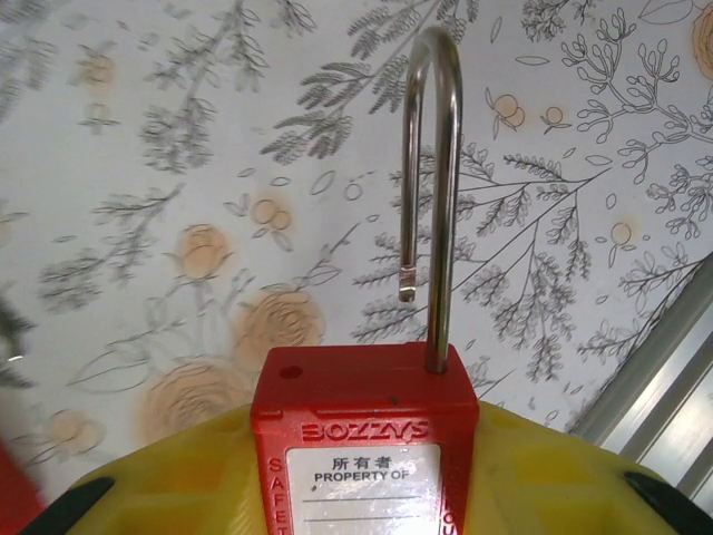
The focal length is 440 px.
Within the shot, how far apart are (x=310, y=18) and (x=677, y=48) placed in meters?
0.152

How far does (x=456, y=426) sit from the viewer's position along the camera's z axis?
73 millimetres

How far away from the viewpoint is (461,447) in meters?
0.076

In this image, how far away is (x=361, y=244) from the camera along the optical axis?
15.8 cm

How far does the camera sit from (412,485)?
7.6 centimetres

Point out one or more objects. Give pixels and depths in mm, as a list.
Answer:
- red padlock (364, 428): 71 mm

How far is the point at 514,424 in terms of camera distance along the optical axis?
7.9 centimetres

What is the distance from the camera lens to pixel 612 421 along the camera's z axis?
0.173 m

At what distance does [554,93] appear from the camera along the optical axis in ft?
0.557

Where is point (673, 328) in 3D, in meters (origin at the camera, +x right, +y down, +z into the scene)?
(0.129, 0.025, 0.178)

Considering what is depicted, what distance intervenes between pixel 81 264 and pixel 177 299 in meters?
0.033

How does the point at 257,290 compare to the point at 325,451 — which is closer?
the point at 325,451

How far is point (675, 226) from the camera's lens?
0.585ft

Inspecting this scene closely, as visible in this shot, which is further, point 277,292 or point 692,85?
point 692,85

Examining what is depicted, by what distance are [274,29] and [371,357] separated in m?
0.128

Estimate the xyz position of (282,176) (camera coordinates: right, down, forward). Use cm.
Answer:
(-2.8, -3.2, 15.4)

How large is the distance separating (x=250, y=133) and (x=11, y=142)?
0.251 feet

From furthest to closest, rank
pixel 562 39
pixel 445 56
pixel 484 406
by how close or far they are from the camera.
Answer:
1. pixel 562 39
2. pixel 484 406
3. pixel 445 56
